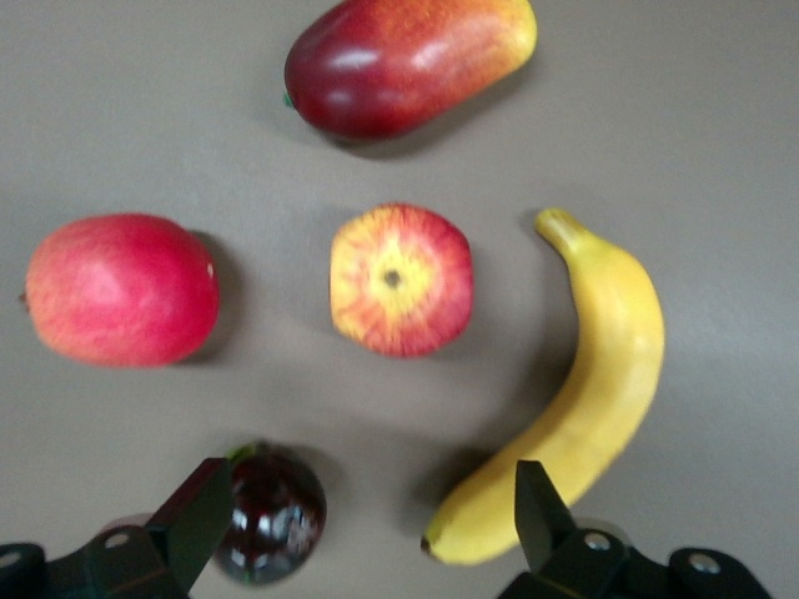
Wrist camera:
Relative to the jaws and in their own frame, the apple located at (x=400, y=281) is 0.01 m to the right, 0.07 m up and 0.05 m forward.
The small dark fruit located at (x=276, y=512) lies ahead of the gripper tips, along the gripper axis, by 0.05 m.
From the fingertips, the distance to the banana located at (x=587, y=399) comes to 0.12 m.
You point straight at the small dark fruit located at (x=276, y=512) after moving 0.05 m to the left and 0.04 m down.
